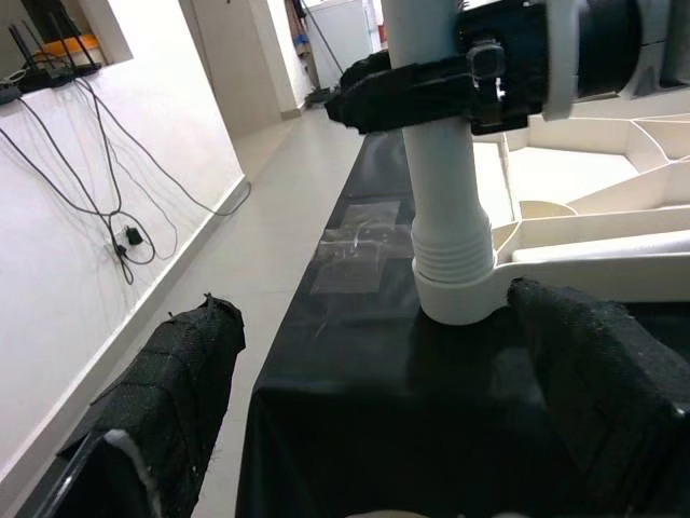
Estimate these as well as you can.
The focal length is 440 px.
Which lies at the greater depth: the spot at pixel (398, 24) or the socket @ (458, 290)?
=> the socket @ (458, 290)
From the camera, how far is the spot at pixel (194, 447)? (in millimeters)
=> 75 millimeters
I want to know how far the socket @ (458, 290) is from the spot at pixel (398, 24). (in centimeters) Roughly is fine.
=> 14 centimeters
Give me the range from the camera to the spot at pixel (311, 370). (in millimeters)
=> 249 millimeters
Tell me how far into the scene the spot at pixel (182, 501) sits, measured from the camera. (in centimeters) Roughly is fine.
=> 7 centimeters
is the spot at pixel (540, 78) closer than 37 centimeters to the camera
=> yes
